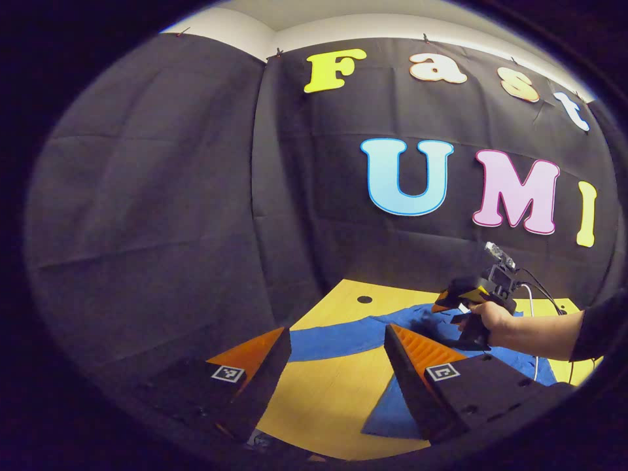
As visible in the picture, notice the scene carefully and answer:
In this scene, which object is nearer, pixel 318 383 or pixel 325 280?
pixel 318 383

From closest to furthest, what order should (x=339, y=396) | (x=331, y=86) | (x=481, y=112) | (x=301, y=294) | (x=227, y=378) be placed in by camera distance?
1. (x=227, y=378)
2. (x=339, y=396)
3. (x=481, y=112)
4. (x=331, y=86)
5. (x=301, y=294)

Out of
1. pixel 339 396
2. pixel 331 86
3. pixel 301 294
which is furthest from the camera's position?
pixel 301 294

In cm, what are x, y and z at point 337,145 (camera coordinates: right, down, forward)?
(8.5, -39.6, 73.7)

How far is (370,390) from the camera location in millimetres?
287

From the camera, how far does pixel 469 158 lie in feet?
1.733

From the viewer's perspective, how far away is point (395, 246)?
73.1 centimetres

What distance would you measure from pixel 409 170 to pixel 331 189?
30.5 centimetres

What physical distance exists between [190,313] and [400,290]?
0.798 metres

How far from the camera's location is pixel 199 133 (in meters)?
0.594

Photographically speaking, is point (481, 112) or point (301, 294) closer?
point (481, 112)

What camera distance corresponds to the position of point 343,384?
12.01 inches

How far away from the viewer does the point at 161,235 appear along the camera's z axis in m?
0.558

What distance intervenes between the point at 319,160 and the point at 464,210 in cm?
59.1

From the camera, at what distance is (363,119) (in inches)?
26.16

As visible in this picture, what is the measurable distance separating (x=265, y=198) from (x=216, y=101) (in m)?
0.527

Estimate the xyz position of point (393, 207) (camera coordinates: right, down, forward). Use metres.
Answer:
(0.282, -0.115, 0.702)

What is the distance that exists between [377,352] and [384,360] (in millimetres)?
32

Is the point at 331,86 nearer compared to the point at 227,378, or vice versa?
the point at 227,378

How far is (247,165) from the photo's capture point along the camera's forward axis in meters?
0.767

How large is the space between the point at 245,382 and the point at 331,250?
798mm

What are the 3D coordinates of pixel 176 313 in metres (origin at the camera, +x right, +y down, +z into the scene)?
(-0.501, 0.307, 0.579)

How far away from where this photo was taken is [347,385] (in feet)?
0.993
